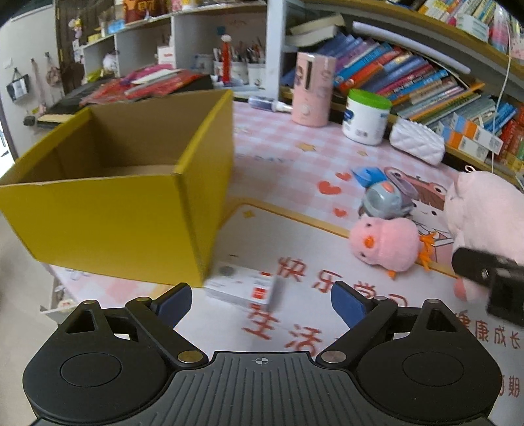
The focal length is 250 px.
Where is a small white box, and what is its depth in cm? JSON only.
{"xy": [244, 285], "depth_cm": 19.8}
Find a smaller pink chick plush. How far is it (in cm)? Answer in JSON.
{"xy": [386, 244], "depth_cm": 20.7}
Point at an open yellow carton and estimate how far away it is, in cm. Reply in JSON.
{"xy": [108, 216], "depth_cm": 14.8}
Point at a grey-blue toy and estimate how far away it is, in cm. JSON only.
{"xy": [383, 197], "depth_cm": 22.5}
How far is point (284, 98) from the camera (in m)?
0.578
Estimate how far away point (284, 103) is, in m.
0.538
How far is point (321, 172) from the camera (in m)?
0.359
